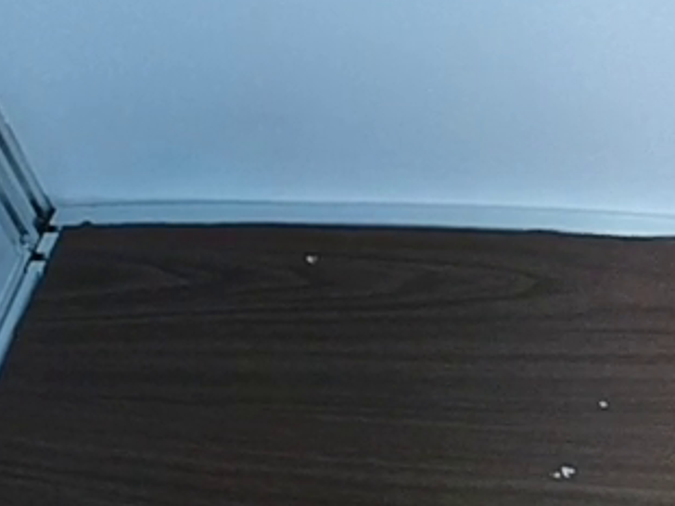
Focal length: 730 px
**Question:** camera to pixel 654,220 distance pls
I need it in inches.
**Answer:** That's 18.5 inches.

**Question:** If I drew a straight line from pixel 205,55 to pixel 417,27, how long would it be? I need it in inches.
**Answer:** Roughly 5.4 inches in a straight line.

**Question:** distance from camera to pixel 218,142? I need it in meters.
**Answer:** I'd estimate 0.505 meters.

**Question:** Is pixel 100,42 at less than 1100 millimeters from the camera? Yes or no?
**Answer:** yes

